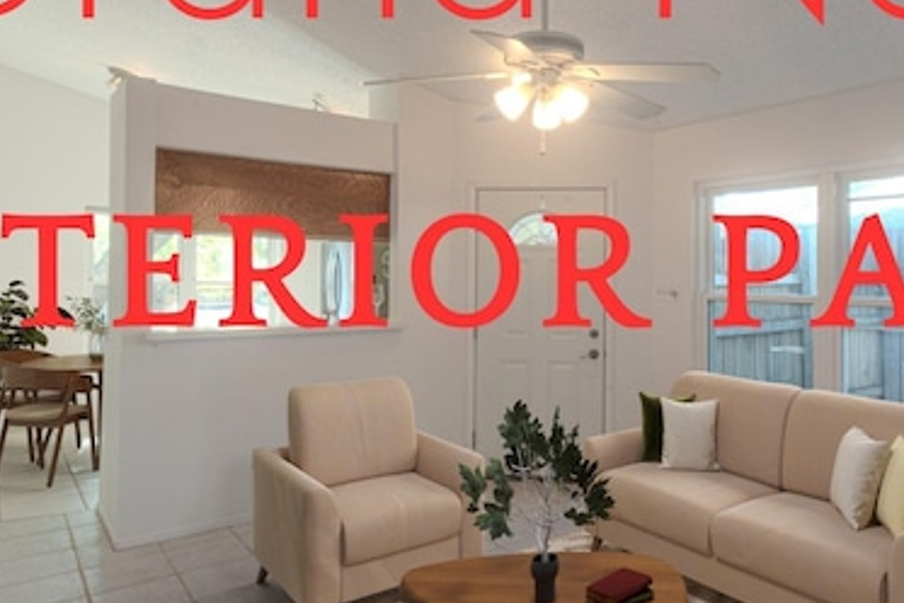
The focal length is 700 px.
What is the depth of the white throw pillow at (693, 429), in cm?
357.4
